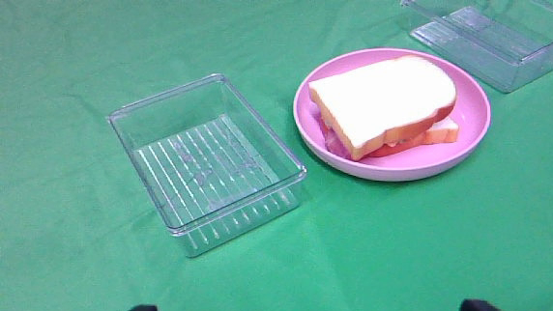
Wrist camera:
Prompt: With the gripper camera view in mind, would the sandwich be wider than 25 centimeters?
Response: No.

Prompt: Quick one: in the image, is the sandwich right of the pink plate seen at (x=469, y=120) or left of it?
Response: Left.

